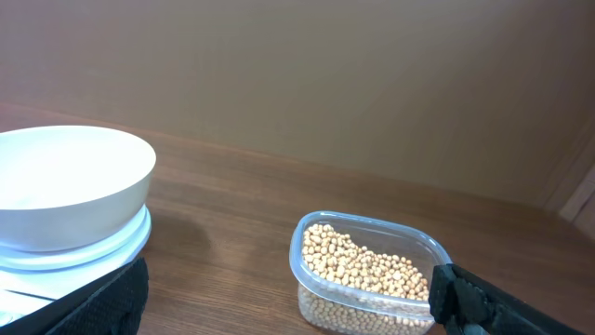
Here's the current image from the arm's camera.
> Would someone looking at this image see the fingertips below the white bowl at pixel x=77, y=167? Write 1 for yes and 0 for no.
1.
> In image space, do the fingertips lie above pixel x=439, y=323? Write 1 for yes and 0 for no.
1.
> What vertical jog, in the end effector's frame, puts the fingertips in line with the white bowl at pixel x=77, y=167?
7.8 cm down.
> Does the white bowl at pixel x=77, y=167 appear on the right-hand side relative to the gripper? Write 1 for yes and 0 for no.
0
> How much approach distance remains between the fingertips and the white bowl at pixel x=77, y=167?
25.1 cm.
